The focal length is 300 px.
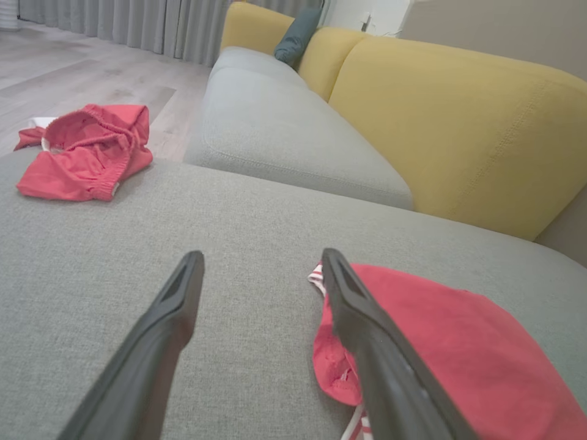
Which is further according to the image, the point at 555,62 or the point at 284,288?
the point at 555,62

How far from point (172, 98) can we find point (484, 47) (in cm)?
172.8

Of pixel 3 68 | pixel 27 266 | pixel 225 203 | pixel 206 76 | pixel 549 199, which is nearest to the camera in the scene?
pixel 27 266

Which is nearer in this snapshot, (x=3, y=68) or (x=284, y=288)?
(x=284, y=288)

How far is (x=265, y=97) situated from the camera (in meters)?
1.02

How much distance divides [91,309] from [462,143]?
795mm

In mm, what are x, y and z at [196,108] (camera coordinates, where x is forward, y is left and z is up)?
(1967, 647, 748)

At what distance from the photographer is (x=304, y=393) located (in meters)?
0.20

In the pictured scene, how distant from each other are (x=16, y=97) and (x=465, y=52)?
182.7cm

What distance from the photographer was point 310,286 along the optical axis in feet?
0.94

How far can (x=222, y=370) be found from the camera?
0.646 feet

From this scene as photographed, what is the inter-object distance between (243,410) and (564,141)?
31.98 inches

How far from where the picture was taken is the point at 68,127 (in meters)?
0.33

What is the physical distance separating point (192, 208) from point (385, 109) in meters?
0.94

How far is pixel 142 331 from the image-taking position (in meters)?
0.07

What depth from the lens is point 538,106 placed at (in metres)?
0.63

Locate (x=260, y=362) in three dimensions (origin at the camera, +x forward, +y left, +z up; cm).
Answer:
(21.0, 2.4, -10.3)

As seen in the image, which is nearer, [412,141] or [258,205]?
[258,205]

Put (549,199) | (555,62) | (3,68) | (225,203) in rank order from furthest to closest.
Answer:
(3,68) > (555,62) > (549,199) > (225,203)

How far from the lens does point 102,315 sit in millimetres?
197

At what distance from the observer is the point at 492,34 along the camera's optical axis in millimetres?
1125

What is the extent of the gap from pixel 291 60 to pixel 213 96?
1.55 m

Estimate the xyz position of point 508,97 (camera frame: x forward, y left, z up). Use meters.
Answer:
(0.666, -0.447, 0.256)
